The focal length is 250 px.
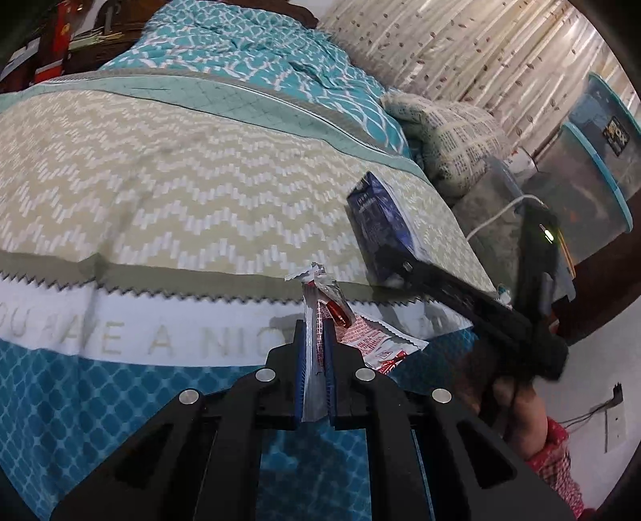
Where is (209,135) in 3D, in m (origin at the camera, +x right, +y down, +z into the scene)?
(-0.127, -0.163, 0.248)

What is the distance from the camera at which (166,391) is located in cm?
10.5

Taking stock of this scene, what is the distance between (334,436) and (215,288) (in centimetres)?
12.7

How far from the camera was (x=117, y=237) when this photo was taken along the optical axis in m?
0.132

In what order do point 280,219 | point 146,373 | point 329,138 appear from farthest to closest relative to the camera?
point 329,138 → point 280,219 → point 146,373

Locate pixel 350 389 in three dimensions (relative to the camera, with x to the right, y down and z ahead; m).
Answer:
(0.012, 0.040, 0.074)

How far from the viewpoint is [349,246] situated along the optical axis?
0.249 meters

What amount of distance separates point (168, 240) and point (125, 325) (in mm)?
69

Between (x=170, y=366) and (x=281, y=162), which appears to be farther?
(x=281, y=162)

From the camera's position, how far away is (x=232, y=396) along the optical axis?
65mm

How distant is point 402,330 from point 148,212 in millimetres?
242

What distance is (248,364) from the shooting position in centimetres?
13.8

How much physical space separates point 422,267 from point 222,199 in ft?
0.563

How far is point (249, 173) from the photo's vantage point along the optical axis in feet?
0.787

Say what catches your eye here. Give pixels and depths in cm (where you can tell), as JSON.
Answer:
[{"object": "red-and-white snack wrapper", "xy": [321, 317]}, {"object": "bed", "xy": [168, 192], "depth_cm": 17.5}, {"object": "patterned pillow", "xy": [453, 136], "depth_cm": 57.1}]

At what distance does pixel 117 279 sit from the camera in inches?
4.69

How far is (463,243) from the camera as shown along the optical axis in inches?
18.16

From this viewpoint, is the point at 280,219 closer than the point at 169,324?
No
